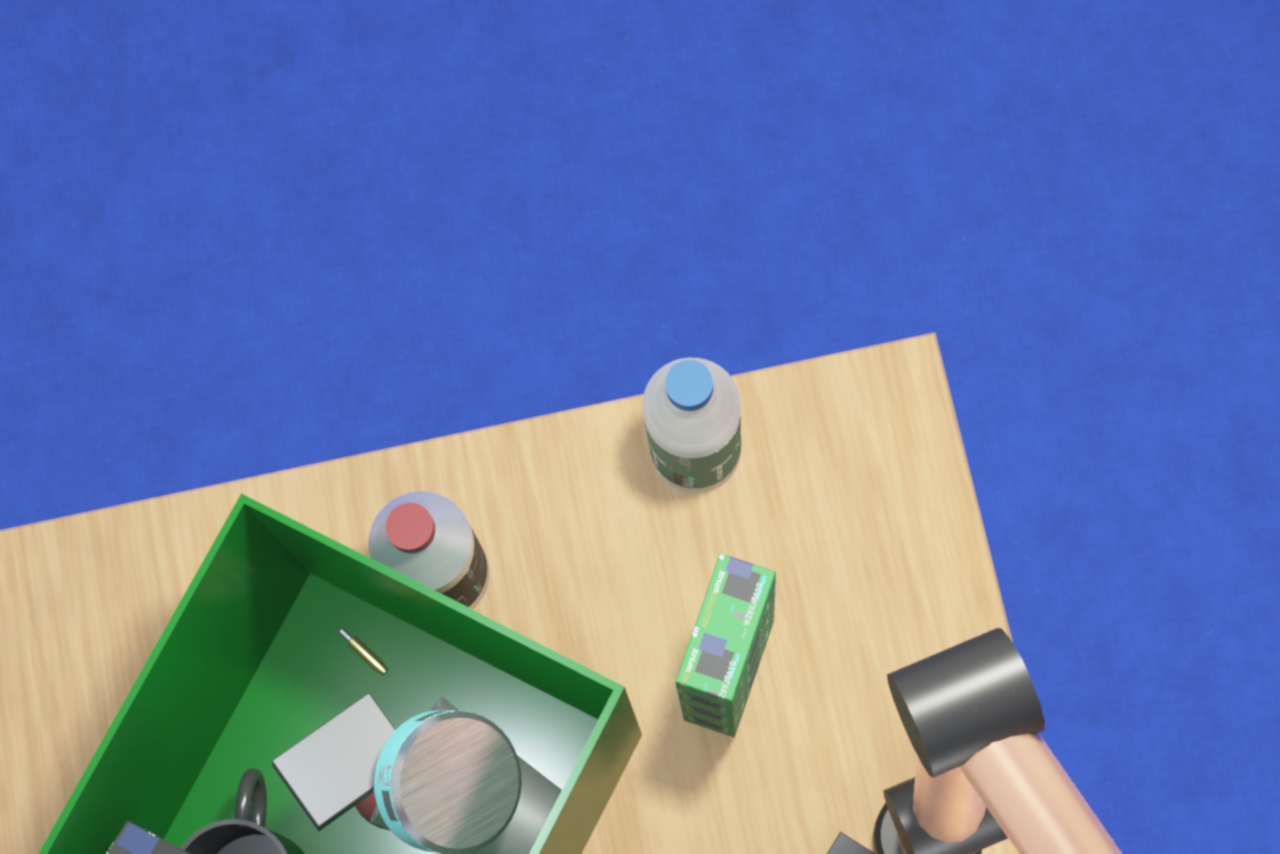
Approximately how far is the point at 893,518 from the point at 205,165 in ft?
3.996

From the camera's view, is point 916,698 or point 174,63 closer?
point 916,698

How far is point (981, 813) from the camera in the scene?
132.6 centimetres

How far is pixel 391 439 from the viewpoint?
249.7cm

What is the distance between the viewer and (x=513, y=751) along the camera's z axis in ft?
4.658

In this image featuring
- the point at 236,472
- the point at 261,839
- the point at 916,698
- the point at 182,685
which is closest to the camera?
the point at 916,698

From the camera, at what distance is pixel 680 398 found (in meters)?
1.472

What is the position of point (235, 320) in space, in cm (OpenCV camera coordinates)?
(-43.6, -11.5, 253.9)

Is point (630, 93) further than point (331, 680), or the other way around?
point (630, 93)

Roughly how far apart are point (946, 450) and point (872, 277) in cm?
90.6

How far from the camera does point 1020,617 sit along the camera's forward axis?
2.416 metres

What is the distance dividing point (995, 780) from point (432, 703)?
0.572 meters

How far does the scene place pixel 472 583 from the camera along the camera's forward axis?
1564 millimetres

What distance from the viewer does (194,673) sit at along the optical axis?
1.479 m

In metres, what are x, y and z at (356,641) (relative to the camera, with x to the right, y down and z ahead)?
(-0.193, 0.146, 1.604)

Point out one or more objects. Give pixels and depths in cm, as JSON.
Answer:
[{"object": "box", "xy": [727, 645], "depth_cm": 142.5}]

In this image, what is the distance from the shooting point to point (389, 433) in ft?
8.198

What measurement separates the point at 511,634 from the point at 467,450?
0.282 metres
